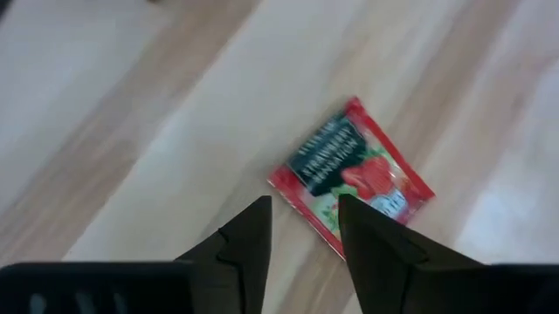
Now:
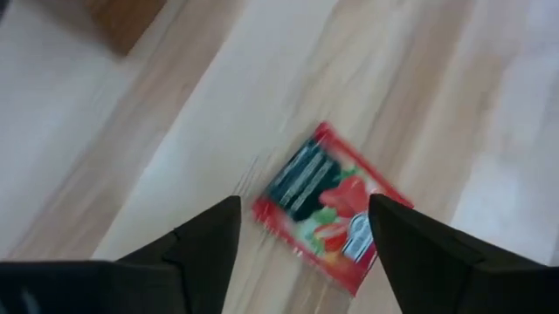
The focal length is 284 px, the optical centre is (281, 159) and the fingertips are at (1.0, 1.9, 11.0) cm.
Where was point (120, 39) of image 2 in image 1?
out of view
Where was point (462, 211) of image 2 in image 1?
[479, 210]
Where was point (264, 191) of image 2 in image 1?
[285, 162]
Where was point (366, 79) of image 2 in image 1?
[402, 59]
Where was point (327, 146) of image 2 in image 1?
[353, 123]
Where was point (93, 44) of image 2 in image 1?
out of view
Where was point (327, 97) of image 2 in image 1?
[361, 72]
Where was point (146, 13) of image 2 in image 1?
out of view
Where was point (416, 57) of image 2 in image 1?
[456, 44]
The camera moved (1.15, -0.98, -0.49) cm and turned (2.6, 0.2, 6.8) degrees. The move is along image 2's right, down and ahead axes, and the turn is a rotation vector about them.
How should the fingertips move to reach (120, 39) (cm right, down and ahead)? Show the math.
Match in image 1: out of view, so can't triangulate
Estimated depth ≈ 12.9 cm
Right of the camera = (x - centre x) · depth / focal length = (120 - 281) · 12.9 / 284 = -7.3 cm
Down from the camera = (y - centre y) · depth / focal length = (39 - 159) · 12.9 / 284 = -5.5 cm
Offset = (right, down, depth) - fingertips = (-7.3, -5.5, 12.9) - (1.0, 1.9, 11.0) = (-8.3, -7.4, 1.9) cm
If I closed now, would that point be between the fingertips? no
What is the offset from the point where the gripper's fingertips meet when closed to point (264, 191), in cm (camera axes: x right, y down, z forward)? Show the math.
Match in image 1: (285, 162)
Lens distortion: small
Without the rotation = (285, 162) rotated by (-2.6, -0.2, -6.8) degrees = (285, 174)
Parallax in x = 285 - 264 = 21 px
Pixels from centre = 285 - 281 = 4 px
Depth = (focal length · move right - pixels from centre · move ahead) / parallax = (284 · 1.15 - 4 · (-0.49)) / 21 = (326.6 - (-1.96)) / 21 = 328.56 / 21 = 15.6 cm
Right of the camera = (x - centre x) · depth / focal length = (264 - 281) · 15.6 / 284 = -0.9 cm
Down from the camera = (y - centre y) · depth / focal length = (191 - 159) · 15.6 / 284 = 1.8 cm
Offset = (right, down, depth) - fingertips = (-0.9, 1.8, 15.6) - (1.0, 1.9, 11.0) = (-1.9, -0.1, 4.6) cm
If I closed now, would that point be between the fingertips? no
